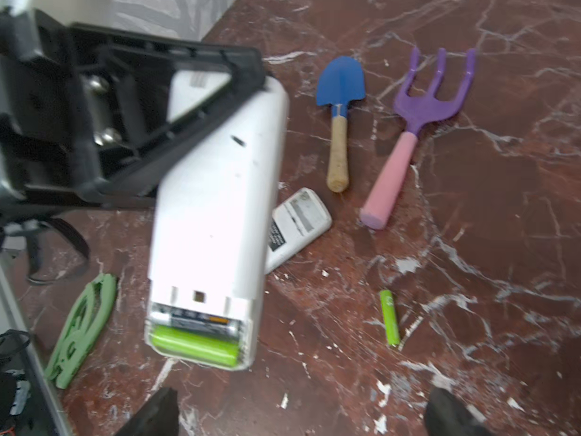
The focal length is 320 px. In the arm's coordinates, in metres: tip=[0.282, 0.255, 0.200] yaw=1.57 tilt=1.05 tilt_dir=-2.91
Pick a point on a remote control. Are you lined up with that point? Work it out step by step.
Remote control: at (215, 209)
Where the gripper would land if it went straight down: (387, 413)
Gap right in the picture ≈ -0.032 m
Gap up in the picture ≈ 0.066 m
Picture right, in the arm's axes = (cos(yaw), sin(yaw)) = (cos(1.57), sin(1.57)) = (0.001, 1.000)
Picture up, in the arm's axes = (-sin(yaw), cos(yaw)) = (-1.000, 0.001)
Move = gap right × picture right + gap up × picture up = -0.032 × (0.001, 1.000) + 0.066 × (-1.000, 0.001) = (-0.066, -0.032) m
Goal = tip + move = (0.282, 0.255) + (-0.066, -0.032) = (0.216, 0.223) m
Distance to move = √((-0.066)² + (-0.032)²) = 0.073 m
Lined up (within 0.02 m)? 0.073 ≥ 0.02, so no
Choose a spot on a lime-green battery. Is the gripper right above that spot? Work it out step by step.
Lime-green battery: at (195, 348)
Where the gripper would land if it went straight down: (387, 413)
Gap right in the picture ≈ -0.050 m
Gap up in the picture ≈ 0.020 m
Picture right, in the arm's axes = (cos(yaw), sin(yaw)) = (cos(1.57), sin(1.57)) = (0.001, 1.000)
Picture up, in the arm's axes = (-sin(yaw), cos(yaw)) = (-1.000, 0.001)
Move = gap right × picture right + gap up × picture up = -0.050 × (0.001, 1.000) + 0.020 × (-1.000, 0.001) = (-0.020, -0.050) m
Goal = tip + move = (0.282, 0.255) + (-0.020, -0.050) = (0.262, 0.205) m
Distance to move = √((-0.020)² + (-0.050)²) = 0.054 m
Lined up (within 0.02 m)? 0.054 ≥ 0.02, so no
